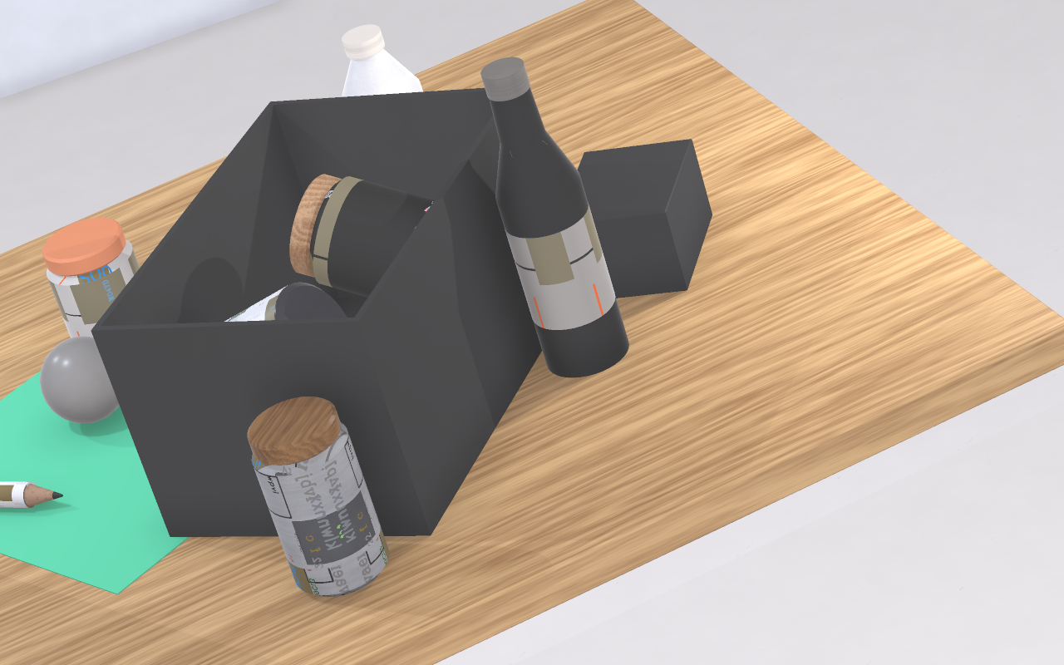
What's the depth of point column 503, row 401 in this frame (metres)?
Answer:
2.41 m.
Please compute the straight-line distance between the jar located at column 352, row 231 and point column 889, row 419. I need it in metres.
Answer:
0.39 m.
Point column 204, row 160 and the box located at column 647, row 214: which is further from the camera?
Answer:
Point column 204, row 160.
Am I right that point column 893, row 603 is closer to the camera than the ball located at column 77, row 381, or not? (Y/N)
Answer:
N.
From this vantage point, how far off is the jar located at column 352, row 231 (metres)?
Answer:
2.39 m.
